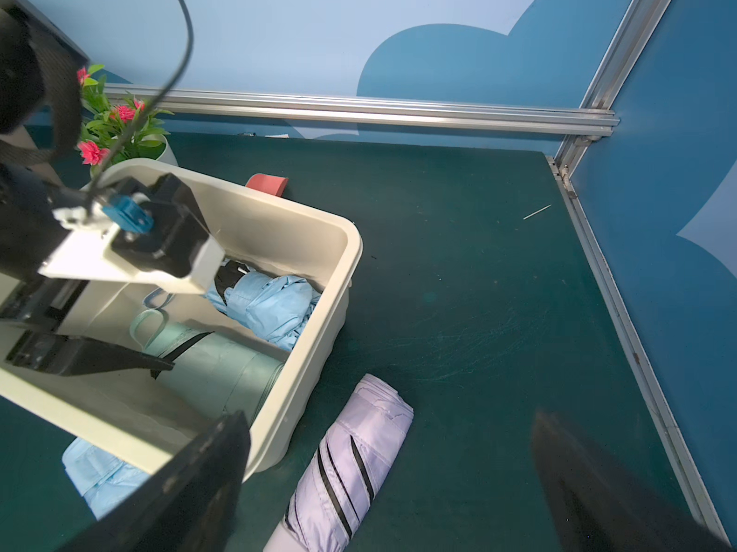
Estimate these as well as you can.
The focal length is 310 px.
Ignoring sideways offset, the blue umbrella at x=268, y=303 is ahead of the fingertips along the gripper's pointing direction by 22 cm.
Seen from the gripper's frame, the fingertips reach the lilac umbrella at x=350, y=457 by moving 4 cm to the left, 19 cm down and 12 cm forward.
The arm's lateral step to align the jaws with the mint umbrella at x=224, y=365 is 18 cm to the left.
